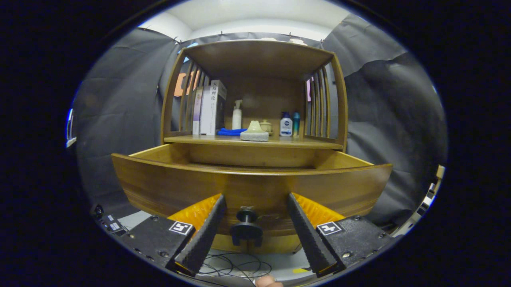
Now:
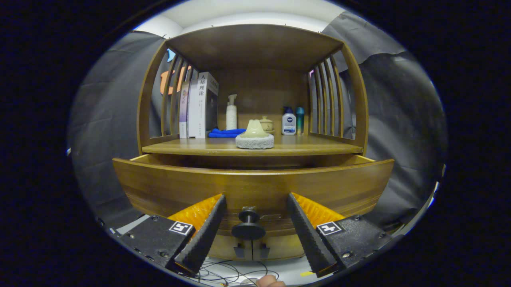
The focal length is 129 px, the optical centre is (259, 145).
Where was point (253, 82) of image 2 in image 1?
[256, 90]
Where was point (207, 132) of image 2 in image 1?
[216, 130]
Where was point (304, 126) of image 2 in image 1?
[299, 129]
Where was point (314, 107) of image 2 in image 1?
[308, 113]
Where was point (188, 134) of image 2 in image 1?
[200, 131]
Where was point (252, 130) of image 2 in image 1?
[253, 127]
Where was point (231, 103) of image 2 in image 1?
[237, 107]
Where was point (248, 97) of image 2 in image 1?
[251, 103]
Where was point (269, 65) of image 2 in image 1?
[271, 75]
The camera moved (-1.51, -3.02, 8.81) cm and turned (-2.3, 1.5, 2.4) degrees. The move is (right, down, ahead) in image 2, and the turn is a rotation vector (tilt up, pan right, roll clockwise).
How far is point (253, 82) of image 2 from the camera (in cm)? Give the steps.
Same point in image 1: (256, 90)
Lens distortion: too large to triangulate
Estimated depth ≈ 52.5 cm
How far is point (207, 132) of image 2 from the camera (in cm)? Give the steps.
Same point in image 1: (216, 130)
Lens distortion: small
Without the rotation = (216, 130) rotated by (2.3, -1.5, -2.4) degrees = (211, 126)
Disparity in y = 126 - 132 = -6 px, too small to triangulate
Estimated depth ≈ 41.5 cm
